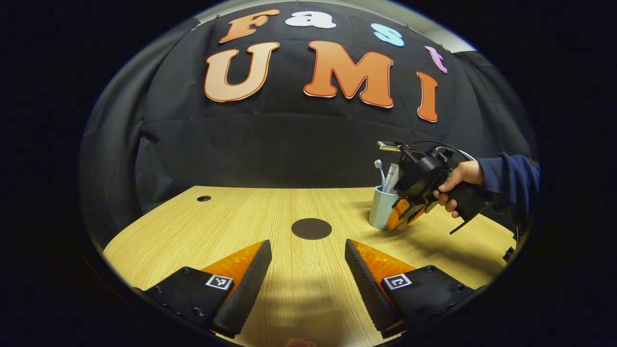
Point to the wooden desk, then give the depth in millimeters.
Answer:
(270,212), 431 millimeters

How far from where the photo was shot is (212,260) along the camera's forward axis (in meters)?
0.21

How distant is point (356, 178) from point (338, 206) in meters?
0.22

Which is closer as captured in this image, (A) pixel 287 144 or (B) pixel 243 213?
(B) pixel 243 213

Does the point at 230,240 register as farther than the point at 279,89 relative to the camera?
No

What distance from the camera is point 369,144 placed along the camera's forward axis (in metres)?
0.59

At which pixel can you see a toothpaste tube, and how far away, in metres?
(392, 176), 0.332 metres

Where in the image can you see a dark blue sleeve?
(511, 178)

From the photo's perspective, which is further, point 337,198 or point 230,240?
point 337,198

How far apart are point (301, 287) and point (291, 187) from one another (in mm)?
481

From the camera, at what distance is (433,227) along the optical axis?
0.33 meters

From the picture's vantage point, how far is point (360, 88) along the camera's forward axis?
48.8 centimetres

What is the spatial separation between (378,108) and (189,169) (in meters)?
0.88

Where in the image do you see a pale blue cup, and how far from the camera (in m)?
[380, 209], 0.349 m

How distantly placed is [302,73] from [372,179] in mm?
591

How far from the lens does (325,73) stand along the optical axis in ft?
1.48

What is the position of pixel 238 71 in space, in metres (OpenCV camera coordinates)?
(-0.271, -0.467, 0.410)

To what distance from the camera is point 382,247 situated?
281 mm

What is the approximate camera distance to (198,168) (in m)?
0.56

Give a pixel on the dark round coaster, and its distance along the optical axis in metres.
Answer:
(311,228), 0.361 metres

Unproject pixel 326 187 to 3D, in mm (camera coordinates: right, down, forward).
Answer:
(77, 46, 659)

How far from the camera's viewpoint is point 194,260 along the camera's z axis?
0.19 meters
